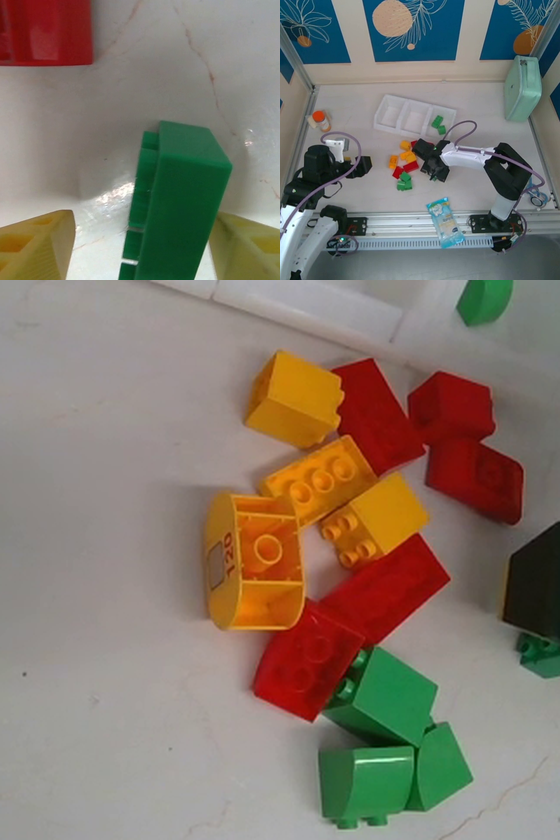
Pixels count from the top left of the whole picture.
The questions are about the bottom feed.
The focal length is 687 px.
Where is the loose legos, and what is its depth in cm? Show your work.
Pixel: (341, 555)
Endpoints: (336, 551), (415, 494)
Apparent size = sqrt((415 - 336)**2 + (551 - 494)**2) = 97 px
True size ~ 5.0 cm
Depth = focal length * true size / apparent size = 687 * 5.0 / 97 = 35.4 cm
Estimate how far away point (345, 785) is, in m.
0.295
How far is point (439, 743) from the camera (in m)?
0.310
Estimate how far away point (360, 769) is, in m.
0.291
